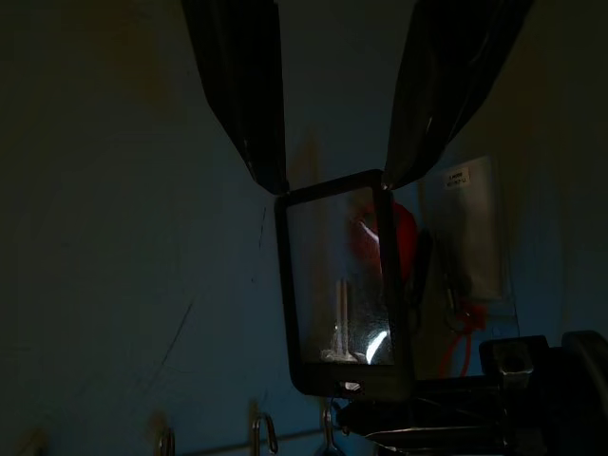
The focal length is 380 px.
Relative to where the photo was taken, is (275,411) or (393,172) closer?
(393,172)

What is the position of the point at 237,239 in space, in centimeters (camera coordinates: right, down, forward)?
(-3.5, 0.3, 19.6)

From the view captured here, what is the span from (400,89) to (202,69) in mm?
47

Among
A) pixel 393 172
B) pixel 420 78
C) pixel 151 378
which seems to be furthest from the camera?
pixel 151 378

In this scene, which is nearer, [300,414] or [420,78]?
[420,78]

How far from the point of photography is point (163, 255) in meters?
0.18

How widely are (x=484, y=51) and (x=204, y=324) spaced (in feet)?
0.54

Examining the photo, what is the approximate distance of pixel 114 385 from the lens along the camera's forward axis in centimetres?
16.0

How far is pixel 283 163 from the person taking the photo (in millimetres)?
96

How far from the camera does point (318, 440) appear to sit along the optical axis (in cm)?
19.0

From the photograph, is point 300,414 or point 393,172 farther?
point 300,414

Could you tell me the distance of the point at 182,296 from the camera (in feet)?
0.60

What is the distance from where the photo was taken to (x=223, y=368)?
18.3 cm

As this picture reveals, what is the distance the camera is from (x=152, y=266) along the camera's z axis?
0.18m

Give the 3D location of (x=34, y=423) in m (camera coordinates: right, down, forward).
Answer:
(-0.105, 0.074, 0.145)

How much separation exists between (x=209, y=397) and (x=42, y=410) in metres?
0.07

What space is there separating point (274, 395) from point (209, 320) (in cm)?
5.0

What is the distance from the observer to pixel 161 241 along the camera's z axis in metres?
0.18

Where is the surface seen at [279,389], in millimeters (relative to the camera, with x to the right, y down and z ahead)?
(-12, 79, 189)

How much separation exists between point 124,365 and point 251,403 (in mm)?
62

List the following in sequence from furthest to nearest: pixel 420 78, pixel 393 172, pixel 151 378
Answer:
1. pixel 151 378
2. pixel 393 172
3. pixel 420 78

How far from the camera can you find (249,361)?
18.8cm

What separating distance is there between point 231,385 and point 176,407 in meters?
0.03
